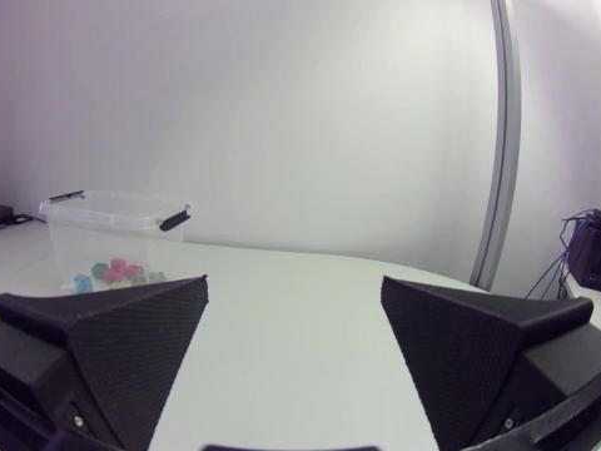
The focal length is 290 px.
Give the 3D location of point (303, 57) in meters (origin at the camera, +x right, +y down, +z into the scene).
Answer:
(0.010, -0.469, 0.697)

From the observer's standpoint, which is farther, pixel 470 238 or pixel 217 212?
pixel 470 238

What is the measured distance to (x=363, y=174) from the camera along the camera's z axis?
79.6cm

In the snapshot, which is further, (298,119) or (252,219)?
(252,219)

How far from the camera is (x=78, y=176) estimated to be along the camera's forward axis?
2.430 feet

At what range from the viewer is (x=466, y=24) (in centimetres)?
67.0

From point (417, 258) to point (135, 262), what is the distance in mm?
804

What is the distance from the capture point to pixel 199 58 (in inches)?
26.69

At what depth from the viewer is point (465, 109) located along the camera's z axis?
2.474 feet

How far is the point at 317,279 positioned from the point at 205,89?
0.59 metres

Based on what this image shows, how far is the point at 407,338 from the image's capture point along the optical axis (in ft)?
0.28

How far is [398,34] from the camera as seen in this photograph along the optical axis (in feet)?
2.24

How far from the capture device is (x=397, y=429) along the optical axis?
9.99 inches

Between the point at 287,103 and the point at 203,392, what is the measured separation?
701 mm

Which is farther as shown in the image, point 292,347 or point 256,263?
point 256,263

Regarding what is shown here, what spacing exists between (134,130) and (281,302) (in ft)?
2.16

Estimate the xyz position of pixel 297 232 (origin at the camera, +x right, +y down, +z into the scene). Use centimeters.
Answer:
(-0.9, 2.0, 82.9)
